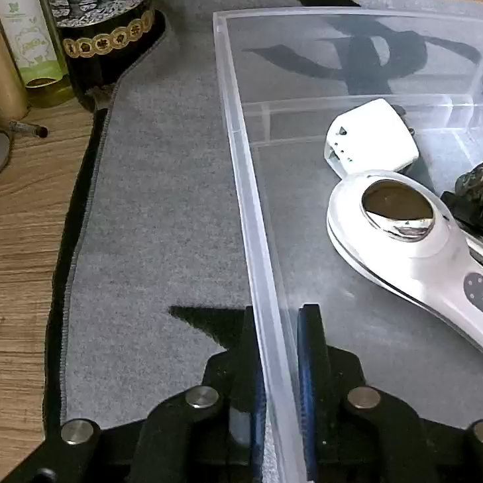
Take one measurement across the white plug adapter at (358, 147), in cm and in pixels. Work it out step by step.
True size ≈ 4.4 cm
Edges: (327, 161), (407, 126)
Size in the image = √((407 - 327)² + (161 - 126)²) = 87 px
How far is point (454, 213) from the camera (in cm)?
19.3
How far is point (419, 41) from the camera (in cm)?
19.9
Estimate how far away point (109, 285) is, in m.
0.178
